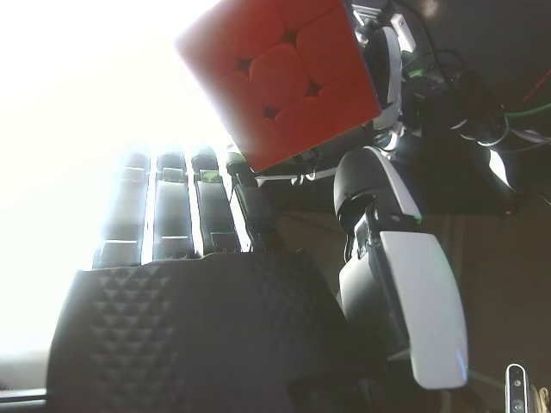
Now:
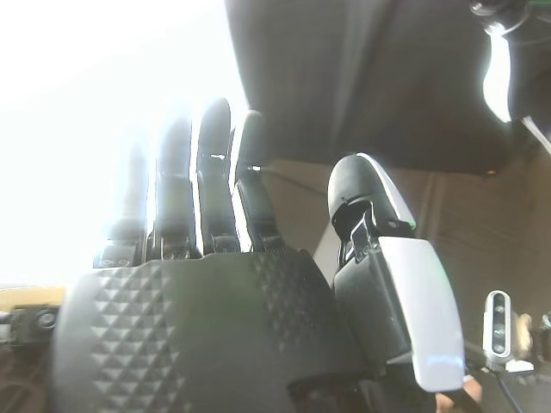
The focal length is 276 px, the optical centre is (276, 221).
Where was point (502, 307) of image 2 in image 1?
[520, 382]
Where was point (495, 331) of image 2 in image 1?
[514, 407]
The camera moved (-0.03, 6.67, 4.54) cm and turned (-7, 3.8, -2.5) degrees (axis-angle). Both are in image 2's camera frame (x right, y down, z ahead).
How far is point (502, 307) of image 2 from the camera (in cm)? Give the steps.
Same point in image 1: (520, 382)
Lens distortion: too large to triangulate
Estimated depth ~ 32.0 cm
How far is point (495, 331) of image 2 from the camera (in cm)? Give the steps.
Same point in image 1: (514, 407)
Lens distortion: too large to triangulate
Estimated depth ~ 30.8 cm
